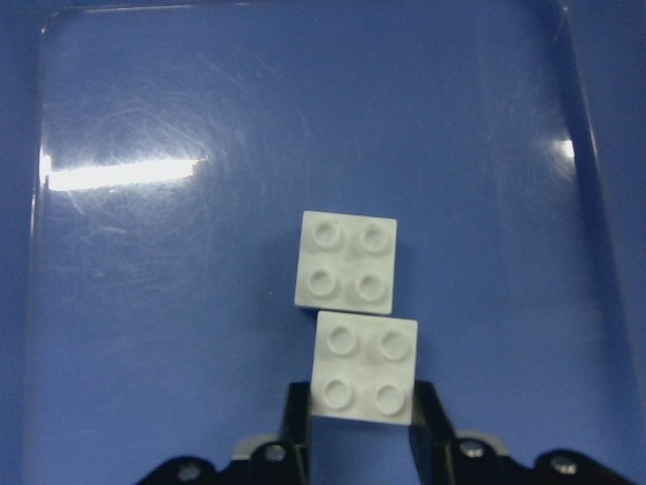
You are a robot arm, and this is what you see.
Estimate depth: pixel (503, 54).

It's roughly 7.7 in from the lens.

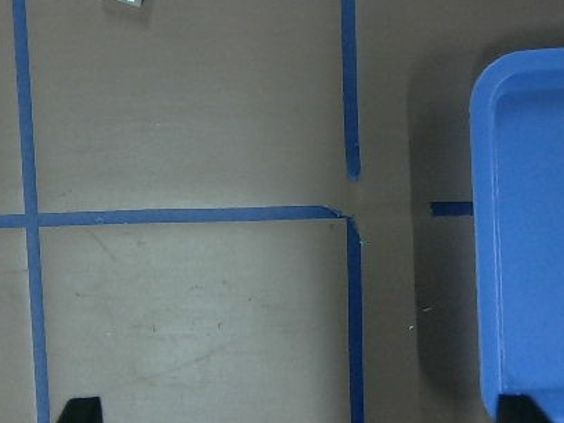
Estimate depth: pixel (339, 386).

It's roughly 19.3 in from the lens.

